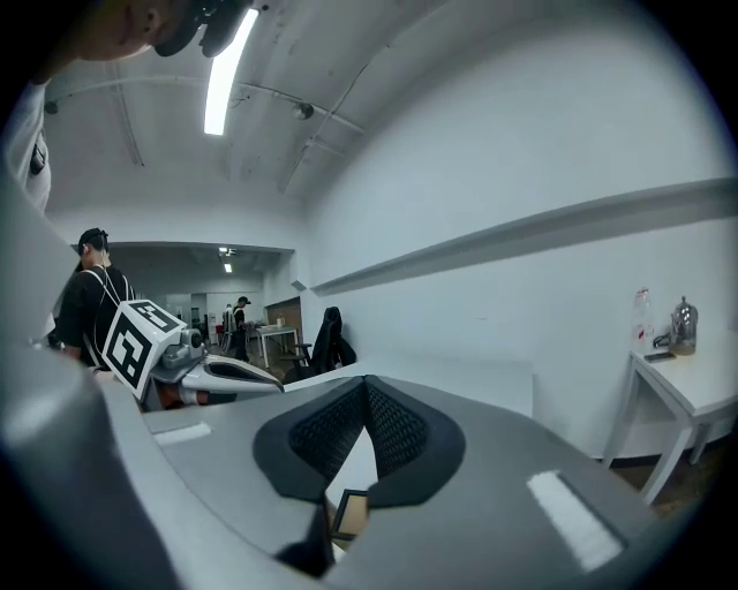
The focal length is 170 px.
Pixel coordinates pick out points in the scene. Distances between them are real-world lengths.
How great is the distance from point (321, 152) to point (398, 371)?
2624 mm

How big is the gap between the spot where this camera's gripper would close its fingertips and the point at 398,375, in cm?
91.7

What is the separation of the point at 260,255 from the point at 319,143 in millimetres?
4547

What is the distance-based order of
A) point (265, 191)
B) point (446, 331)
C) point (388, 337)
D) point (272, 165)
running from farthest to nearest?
point (265, 191) → point (272, 165) → point (388, 337) → point (446, 331)

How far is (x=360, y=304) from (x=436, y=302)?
0.903 m

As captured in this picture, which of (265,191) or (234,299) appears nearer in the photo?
(265,191)

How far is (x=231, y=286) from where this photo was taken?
533.6 cm

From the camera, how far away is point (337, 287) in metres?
2.260

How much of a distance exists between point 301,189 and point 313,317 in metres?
2.162

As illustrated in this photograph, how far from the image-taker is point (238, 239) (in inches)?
83.54

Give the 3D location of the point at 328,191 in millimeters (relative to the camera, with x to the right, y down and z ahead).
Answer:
(-561, -1408, 2145)

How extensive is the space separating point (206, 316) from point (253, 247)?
4889mm

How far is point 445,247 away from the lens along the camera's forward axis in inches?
42.73

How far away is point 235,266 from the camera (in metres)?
5.376

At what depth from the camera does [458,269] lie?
3.531 ft

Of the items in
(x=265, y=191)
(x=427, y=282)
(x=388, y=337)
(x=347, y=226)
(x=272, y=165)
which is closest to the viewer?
(x=427, y=282)

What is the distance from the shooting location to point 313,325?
2726mm

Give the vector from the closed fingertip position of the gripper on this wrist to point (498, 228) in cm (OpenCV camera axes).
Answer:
(70.1, -41.0, 67.4)

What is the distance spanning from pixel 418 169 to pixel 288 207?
2385 mm

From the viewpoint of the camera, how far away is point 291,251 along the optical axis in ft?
8.953

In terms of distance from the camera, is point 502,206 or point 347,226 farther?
point 347,226

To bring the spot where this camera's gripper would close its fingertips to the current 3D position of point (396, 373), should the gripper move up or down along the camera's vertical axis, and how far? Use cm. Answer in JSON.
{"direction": "down", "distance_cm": 39.5}

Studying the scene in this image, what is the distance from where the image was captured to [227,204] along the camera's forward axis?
201.2cm

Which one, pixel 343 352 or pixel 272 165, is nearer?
pixel 343 352

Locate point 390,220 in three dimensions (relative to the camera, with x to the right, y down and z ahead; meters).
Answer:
(0.167, -0.593, 1.322)

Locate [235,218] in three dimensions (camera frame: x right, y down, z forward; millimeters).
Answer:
(-1976, -1140, 2099)

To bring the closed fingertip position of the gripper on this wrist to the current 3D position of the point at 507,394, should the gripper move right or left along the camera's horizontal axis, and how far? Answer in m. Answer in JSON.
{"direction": "right", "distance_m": 0.549}
